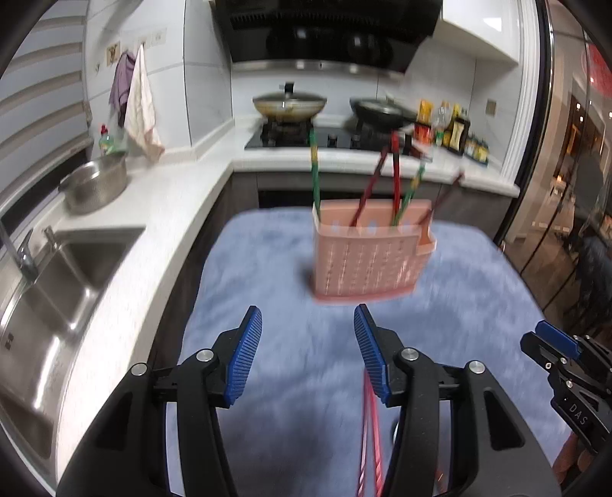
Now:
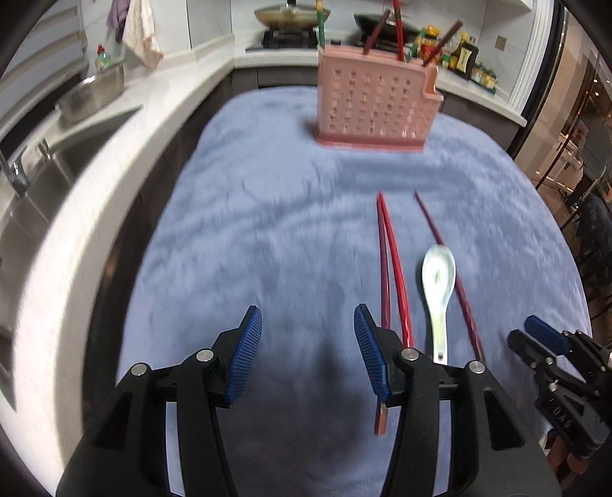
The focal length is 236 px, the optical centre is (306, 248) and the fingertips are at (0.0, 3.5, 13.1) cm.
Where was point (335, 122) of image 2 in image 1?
[330, 282]
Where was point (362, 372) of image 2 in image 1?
out of view
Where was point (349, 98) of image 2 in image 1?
[344, 264]
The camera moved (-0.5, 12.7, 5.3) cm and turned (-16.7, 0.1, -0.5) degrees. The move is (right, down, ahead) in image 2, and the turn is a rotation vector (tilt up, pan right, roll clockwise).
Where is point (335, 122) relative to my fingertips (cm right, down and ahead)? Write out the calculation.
In image 1: (330, 282)
Lens distortion: too large to triangulate
Depth by eye ≈ 29.4 cm
Right of the camera ≈ 4.1 cm
Down from the camera ≈ -17.6 cm
Offset = (right, down, depth) - fingertips = (4.1, -17.6, 29.4) - (0.0, 3.5, 13.1) = (4.1, -21.1, 16.3) cm
Is that point where the fingertips would close? no
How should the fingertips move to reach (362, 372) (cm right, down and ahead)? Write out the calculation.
In image 1: out of view, so can't triangulate
Depth by eye ≈ 16.2 cm
Right of the camera ≈ 4.3 cm
Down from the camera ≈ 9.7 cm
Offset = (right, down, depth) - fingertips = (4.3, 9.7, 16.2) - (0.0, 3.5, 13.1) = (4.3, 6.2, 3.1) cm
Is that point where the fingertips would close? no
